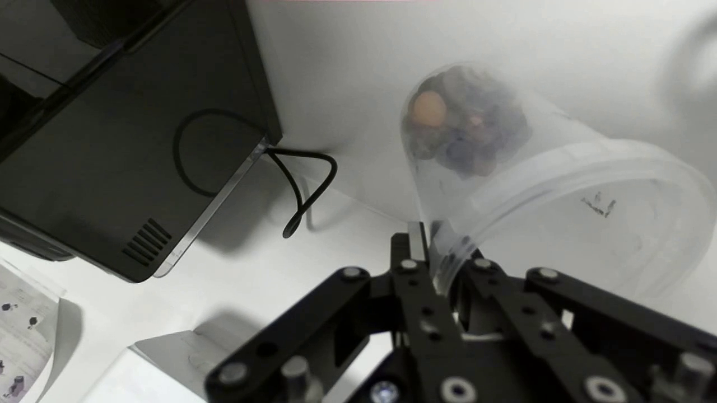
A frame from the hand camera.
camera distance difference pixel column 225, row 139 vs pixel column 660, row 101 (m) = 0.153
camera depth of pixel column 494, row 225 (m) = 0.128
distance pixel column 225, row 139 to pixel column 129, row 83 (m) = 0.131
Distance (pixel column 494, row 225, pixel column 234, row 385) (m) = 0.092
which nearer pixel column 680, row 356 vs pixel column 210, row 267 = pixel column 680, row 356
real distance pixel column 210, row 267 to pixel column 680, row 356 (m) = 0.504
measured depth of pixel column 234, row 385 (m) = 0.081
